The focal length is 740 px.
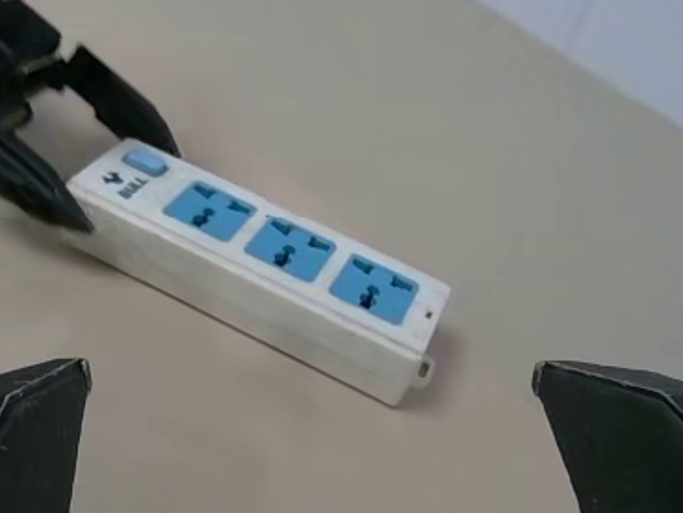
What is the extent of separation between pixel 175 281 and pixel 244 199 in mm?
52

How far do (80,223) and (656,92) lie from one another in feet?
1.799

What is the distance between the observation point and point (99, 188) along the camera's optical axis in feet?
1.044

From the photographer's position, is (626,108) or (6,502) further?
(626,108)

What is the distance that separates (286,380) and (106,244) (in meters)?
0.102

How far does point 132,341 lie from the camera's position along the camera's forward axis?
0.307 m

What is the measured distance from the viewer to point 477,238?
44.9 centimetres

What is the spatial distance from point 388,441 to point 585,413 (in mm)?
225

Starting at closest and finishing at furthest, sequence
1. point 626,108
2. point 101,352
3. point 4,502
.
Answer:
point 4,502 → point 101,352 → point 626,108

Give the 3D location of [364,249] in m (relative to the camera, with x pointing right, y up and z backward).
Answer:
(0.010, 0.003, -0.346)

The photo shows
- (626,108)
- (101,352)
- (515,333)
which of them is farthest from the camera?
(626,108)

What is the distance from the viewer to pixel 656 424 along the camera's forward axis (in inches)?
3.13

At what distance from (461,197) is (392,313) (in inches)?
7.17

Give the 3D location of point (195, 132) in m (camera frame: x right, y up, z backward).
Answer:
(-0.088, 0.075, -0.442)

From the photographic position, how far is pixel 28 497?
0.073m

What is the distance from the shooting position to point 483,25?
2.494 feet

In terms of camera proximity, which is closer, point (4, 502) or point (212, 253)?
point (4, 502)

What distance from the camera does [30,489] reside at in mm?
74

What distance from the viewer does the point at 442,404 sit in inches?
13.29

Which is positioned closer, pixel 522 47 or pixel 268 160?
pixel 268 160

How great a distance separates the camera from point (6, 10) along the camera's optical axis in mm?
341

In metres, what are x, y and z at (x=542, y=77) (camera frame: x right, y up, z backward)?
(0.180, 0.161, -0.699)

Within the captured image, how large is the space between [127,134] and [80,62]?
0.137 ft
